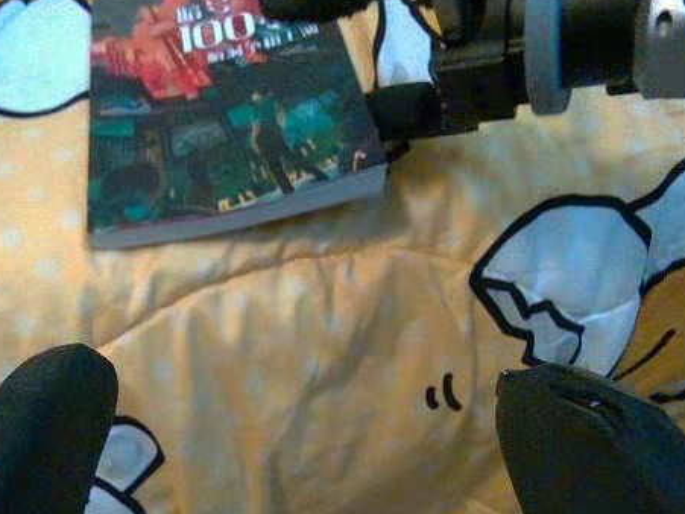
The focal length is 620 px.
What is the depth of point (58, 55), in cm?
36.2
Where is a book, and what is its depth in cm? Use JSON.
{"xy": [231, 119], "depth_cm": 31.8}
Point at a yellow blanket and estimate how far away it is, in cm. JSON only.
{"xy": [301, 499], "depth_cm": 36.6}
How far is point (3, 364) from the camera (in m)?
0.287
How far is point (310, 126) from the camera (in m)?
0.301
